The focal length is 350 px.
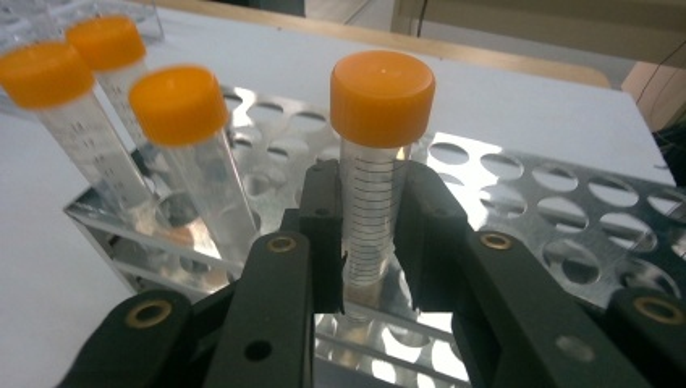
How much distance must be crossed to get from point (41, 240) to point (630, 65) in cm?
245.1

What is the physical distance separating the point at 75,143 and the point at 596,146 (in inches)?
13.79

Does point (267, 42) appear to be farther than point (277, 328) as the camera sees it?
Yes

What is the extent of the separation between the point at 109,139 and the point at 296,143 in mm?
73

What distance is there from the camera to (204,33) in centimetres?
41.5

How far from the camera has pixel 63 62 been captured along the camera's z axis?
0.095m

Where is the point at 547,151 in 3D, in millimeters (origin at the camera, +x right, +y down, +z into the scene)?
(168, -35, 286)

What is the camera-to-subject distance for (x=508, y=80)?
14.50 inches

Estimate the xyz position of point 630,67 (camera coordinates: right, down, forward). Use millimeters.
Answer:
(1507, -665, 1828)

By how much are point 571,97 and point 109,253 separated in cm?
40.3

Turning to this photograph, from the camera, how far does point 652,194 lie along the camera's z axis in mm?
148

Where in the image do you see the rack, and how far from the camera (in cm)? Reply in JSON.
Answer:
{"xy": [565, 201], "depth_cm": 14.2}

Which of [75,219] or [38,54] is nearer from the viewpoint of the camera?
[38,54]

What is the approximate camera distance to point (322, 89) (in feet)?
1.110

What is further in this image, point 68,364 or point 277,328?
point 68,364

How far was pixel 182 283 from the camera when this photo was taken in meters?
0.141

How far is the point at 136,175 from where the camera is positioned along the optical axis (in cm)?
12.9

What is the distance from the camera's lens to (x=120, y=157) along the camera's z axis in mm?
122

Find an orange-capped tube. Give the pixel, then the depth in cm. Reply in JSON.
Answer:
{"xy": [381, 97], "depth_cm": 5.7}
